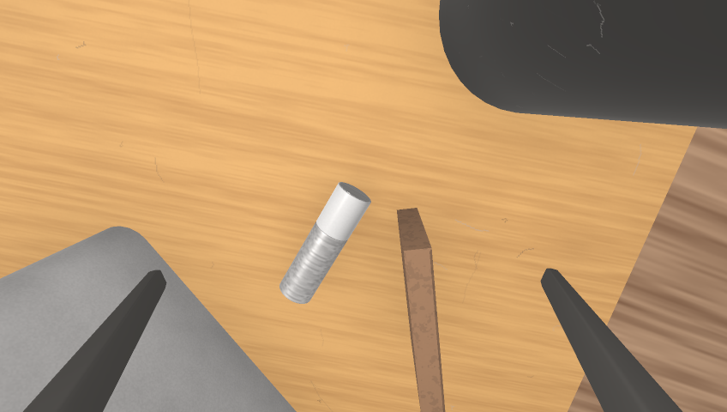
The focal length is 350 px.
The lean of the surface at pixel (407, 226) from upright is 0 degrees.
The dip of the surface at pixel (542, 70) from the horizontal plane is 90 degrees.
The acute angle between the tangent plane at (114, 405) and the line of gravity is 0 degrees.
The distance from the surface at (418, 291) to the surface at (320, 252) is 4.3 cm.
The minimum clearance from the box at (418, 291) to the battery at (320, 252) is 1.1 cm.
